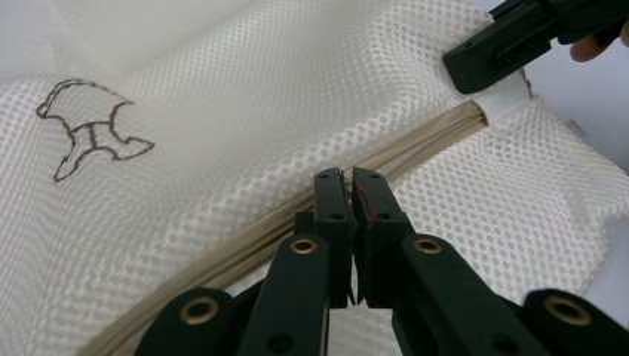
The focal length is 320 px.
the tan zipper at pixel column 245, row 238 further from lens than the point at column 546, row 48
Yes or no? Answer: no
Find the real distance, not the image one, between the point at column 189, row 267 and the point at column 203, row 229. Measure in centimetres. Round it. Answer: Roughly 1 cm in a straight line.
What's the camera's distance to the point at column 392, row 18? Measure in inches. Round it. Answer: Roughly 6 in.
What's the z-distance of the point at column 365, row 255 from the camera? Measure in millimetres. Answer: Estimated at 76 mm.
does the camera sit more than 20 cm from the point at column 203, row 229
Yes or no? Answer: no
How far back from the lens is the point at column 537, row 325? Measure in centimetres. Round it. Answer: 5 cm or so.
